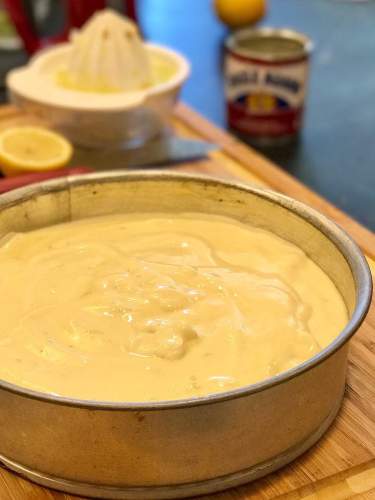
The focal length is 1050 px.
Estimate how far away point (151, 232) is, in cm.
68.4
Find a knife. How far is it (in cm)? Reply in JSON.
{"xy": [143, 154], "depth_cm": 83.1}
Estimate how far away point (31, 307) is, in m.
0.622
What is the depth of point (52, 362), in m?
0.585
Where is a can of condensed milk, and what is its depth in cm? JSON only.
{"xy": [267, 84], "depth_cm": 85.7}
